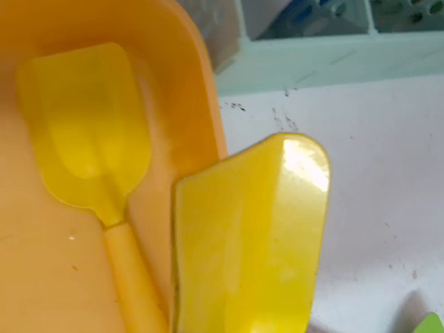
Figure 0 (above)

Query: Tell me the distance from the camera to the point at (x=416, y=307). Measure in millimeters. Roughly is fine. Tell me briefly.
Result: 340 millimetres, roughly.
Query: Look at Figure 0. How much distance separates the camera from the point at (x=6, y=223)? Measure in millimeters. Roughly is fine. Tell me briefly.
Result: Depth: 205 millimetres.
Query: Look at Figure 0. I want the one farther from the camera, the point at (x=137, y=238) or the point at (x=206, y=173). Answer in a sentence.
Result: The farther one is the point at (x=137, y=238).
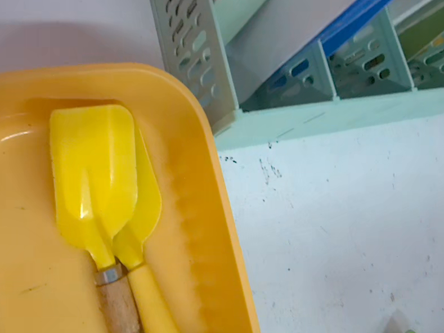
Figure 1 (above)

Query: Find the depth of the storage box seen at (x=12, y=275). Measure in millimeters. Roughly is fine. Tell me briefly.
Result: Estimated at 230 millimetres.
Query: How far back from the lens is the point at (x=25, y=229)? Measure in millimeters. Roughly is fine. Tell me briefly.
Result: 238 millimetres or so.
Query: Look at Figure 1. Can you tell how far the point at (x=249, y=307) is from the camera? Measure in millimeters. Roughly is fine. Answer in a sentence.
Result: The point at (x=249, y=307) sits about 235 millimetres away.
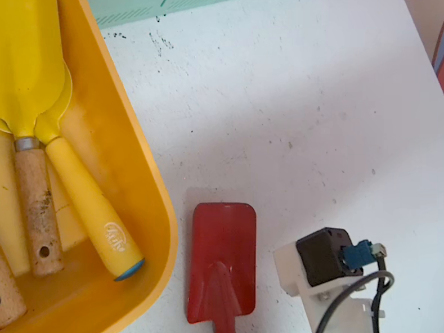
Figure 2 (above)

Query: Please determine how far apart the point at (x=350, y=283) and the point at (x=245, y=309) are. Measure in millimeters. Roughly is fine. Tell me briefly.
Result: About 112 millimetres apart.
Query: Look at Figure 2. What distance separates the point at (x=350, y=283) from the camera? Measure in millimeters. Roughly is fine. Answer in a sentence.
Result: It's about 257 millimetres away.
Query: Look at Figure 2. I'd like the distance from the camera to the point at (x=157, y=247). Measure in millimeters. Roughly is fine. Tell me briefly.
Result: Roughly 249 millimetres.
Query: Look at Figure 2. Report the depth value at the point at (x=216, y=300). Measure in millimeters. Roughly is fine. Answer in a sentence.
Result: It's roughly 321 millimetres from the lens.
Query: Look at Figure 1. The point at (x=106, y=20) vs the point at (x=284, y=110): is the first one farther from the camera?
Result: yep
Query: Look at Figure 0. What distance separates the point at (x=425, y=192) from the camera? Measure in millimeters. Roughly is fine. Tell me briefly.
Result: Estimated at 354 millimetres.
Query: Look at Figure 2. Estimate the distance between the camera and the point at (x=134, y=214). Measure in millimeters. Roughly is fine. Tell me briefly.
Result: Maybe 273 millimetres.
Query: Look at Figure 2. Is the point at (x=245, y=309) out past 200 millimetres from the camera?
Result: yep
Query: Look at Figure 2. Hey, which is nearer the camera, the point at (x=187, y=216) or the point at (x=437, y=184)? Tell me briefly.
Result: The point at (x=187, y=216), I think.
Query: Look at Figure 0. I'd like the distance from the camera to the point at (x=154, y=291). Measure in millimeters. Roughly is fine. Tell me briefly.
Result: 221 millimetres.
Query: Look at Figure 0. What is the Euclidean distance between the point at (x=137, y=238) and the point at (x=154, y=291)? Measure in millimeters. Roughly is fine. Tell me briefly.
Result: roughly 33 millimetres
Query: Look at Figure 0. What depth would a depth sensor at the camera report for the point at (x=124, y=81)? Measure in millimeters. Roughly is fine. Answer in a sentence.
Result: I'd say 214 millimetres.
